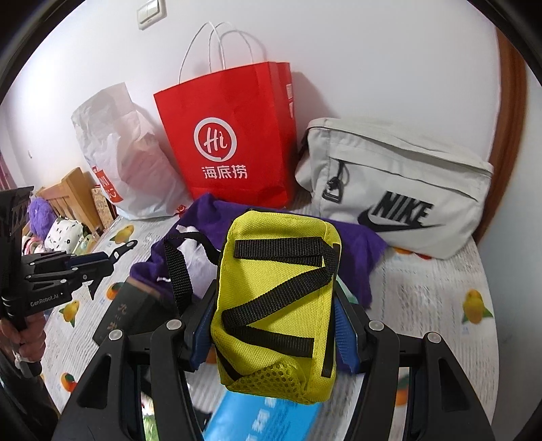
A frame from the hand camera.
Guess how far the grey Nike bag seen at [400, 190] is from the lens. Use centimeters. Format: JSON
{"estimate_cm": 25.4}
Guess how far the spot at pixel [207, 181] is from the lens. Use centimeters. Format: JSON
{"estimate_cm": 39.6}
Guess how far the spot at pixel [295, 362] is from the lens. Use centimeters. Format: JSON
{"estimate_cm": 7.6}
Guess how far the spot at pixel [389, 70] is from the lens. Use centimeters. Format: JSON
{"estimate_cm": 25.7}
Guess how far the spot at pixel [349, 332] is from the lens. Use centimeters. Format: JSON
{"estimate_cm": 7.4}
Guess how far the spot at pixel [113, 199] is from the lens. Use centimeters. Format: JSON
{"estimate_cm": 37.7}
